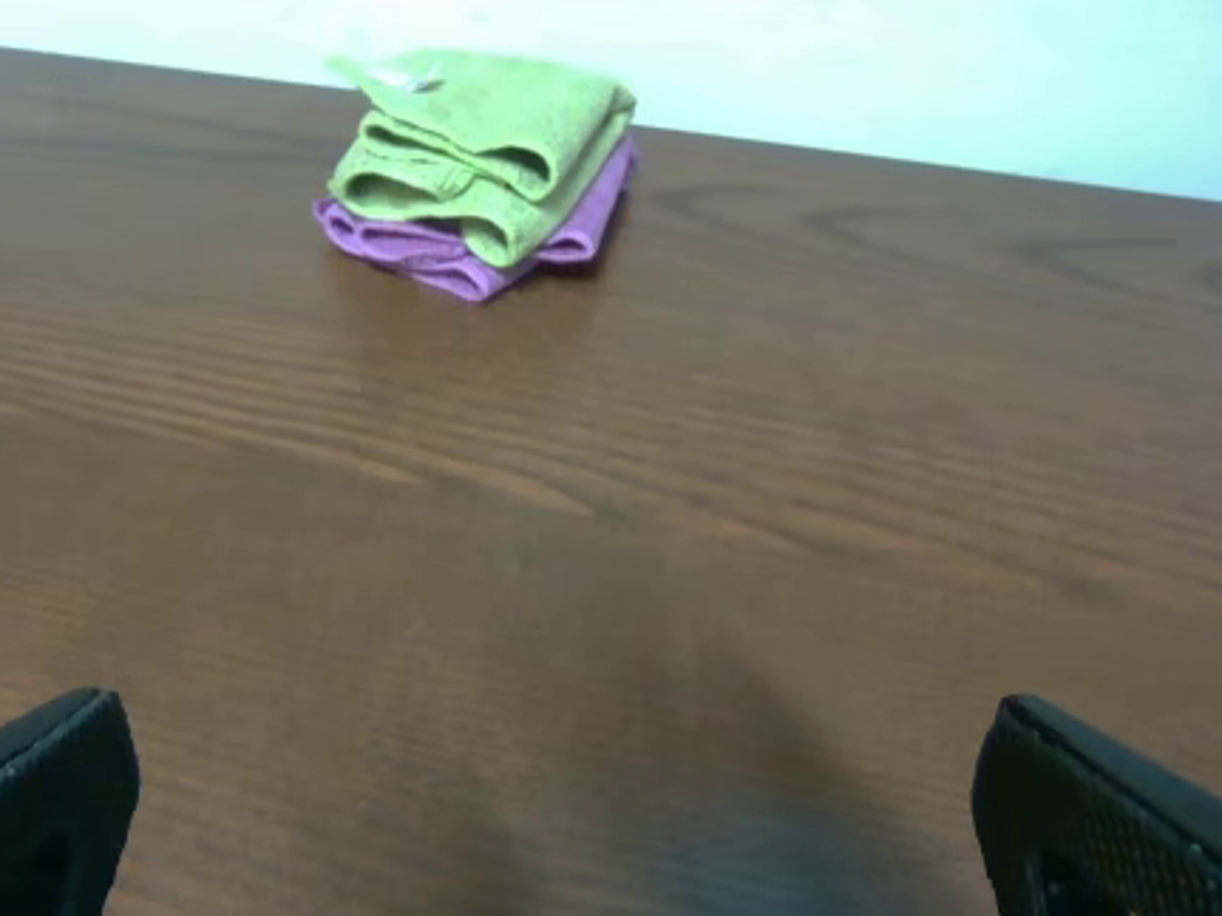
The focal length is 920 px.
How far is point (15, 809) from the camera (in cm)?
7.6
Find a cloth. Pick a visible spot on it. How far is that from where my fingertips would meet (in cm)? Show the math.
Where the fingertips would meet: pixel (538, 742), depth ≈ 9.5 cm
Cloth: pixel (489, 140), depth ≈ 40.7 cm
Ahead = object depth − fingertip depth = 40.7 − 9.5 = 31.2 cm
Right of the fingertips ≈ -2.5 cm
Down from the fingertips ≈ -15.6 cm
Distance = √(ahead² + right² + down²) = √(31.2² + (-2.5)² + (-15.6)²) = 35.0 cm
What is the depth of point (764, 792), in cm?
25.4
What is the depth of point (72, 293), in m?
0.42
